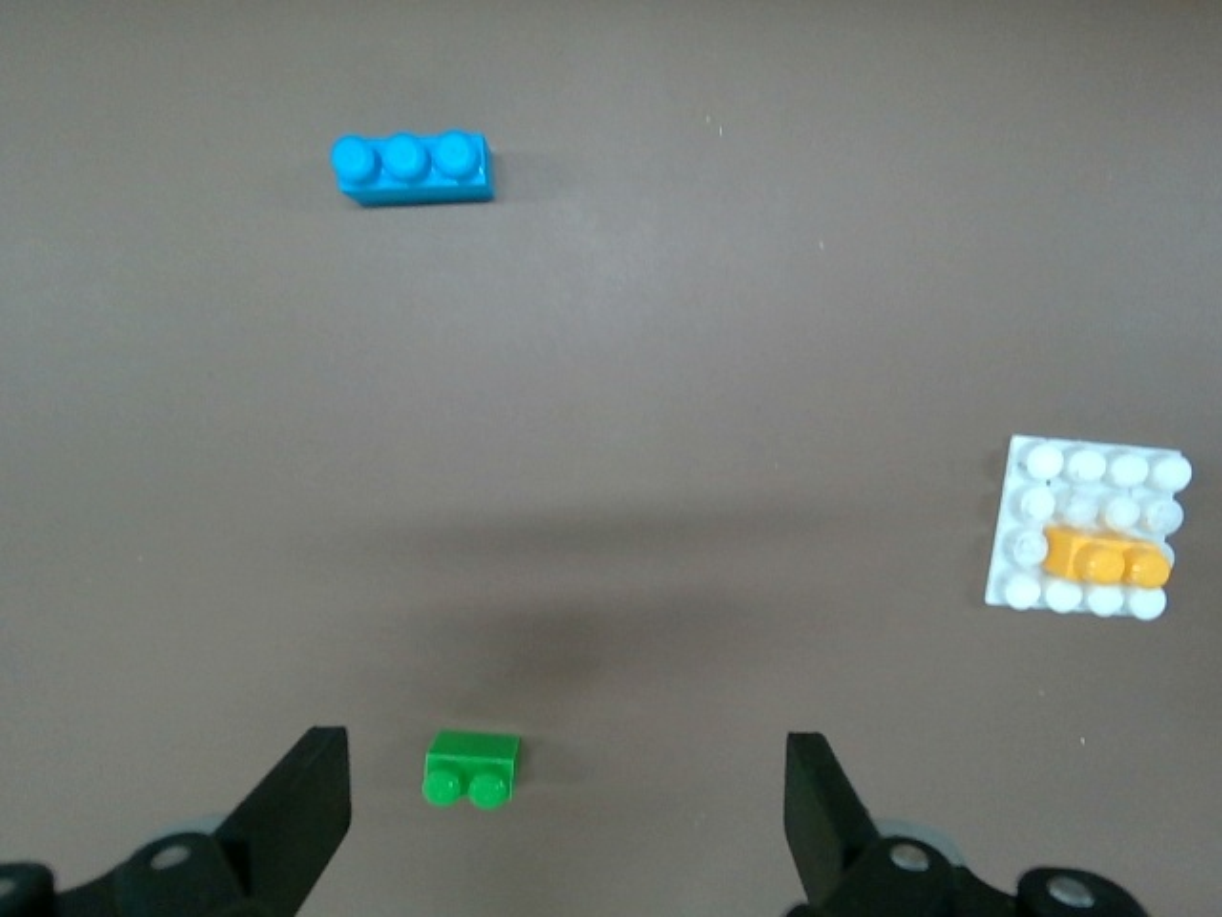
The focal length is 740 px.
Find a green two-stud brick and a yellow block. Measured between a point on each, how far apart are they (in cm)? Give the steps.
Green two-stud brick: pixel (472, 767), depth ≈ 52.0 cm
Yellow block: pixel (1104, 558), depth ≈ 50.5 cm
Difference in the image plane ≈ 46.2 cm
Depth difference = 52.0 − 50.5 = 1.5 cm
Straight-line distance = √(difference in the image plane² + depth difference²) = √(46.2² + 1.5²) = 46.2 cm
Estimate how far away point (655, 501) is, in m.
0.540
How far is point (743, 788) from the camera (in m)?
0.575
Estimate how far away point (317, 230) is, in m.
0.506
